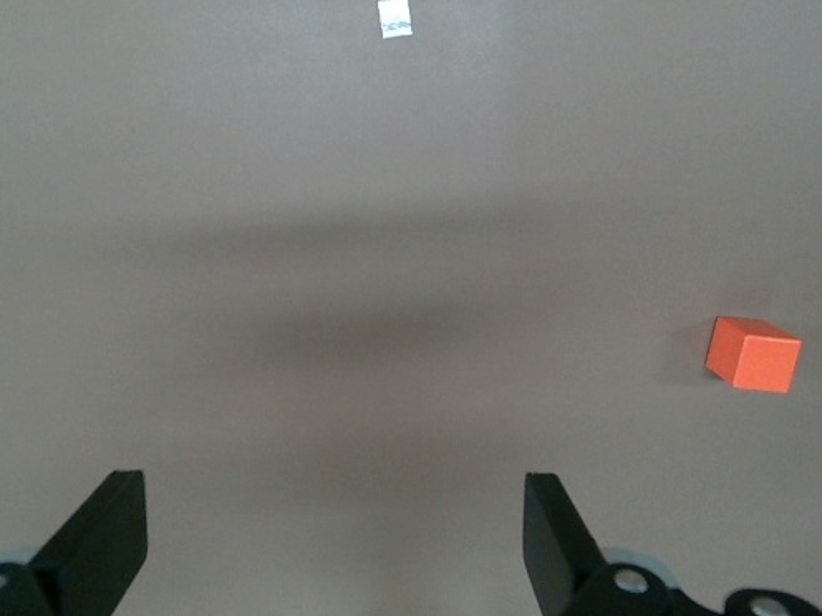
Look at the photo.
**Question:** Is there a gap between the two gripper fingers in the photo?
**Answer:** Yes, there is a gap between the two gripper fingers.

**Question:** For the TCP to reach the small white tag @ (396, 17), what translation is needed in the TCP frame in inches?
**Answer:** 1.0 inches to the right; 8.4 inches up; 14.8 inches forward.

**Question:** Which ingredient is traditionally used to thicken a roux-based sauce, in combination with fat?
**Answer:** Flour

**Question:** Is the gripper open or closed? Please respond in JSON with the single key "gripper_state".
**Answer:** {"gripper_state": "open"}

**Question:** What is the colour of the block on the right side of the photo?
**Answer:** Orange-red

